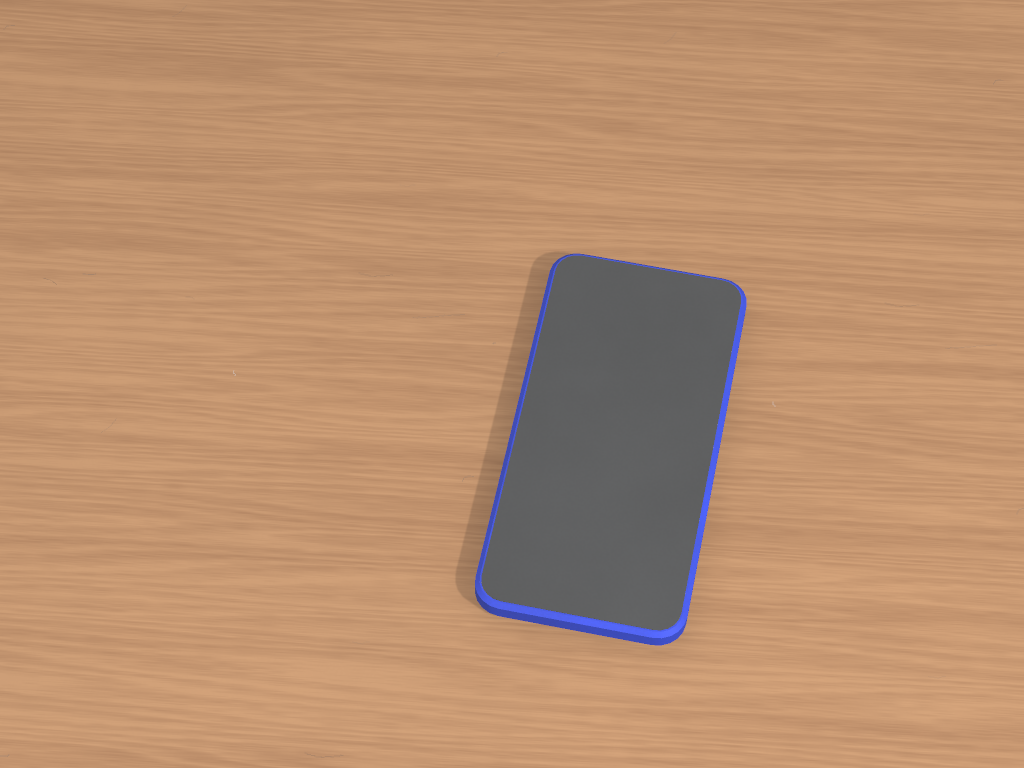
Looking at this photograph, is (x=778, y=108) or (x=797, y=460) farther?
(x=778, y=108)

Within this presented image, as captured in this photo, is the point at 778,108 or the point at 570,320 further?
the point at 778,108

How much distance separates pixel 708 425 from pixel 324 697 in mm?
158

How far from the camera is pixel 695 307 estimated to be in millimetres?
891

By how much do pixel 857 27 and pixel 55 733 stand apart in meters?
0.399

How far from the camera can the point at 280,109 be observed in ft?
3.105

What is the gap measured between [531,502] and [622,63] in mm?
197

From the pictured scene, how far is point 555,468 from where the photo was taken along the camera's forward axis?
855 mm

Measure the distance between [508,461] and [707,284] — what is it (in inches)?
3.92

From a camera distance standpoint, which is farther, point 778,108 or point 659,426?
point 778,108

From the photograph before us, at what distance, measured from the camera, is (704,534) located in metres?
0.852

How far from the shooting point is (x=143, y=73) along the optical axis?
95.5 cm

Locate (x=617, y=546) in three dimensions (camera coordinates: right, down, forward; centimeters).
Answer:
(3.4, 5.3, 83.9)

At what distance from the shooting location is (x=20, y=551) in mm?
844

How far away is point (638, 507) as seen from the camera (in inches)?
33.36

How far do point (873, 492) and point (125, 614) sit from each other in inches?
9.78

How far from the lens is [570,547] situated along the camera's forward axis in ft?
2.752

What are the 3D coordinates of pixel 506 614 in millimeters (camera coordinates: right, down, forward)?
(-2, 74, 830)

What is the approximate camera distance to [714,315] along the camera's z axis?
88.9cm

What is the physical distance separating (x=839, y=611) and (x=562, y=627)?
0.295 feet

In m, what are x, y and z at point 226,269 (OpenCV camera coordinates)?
(-0.100, -0.040, 0.907)
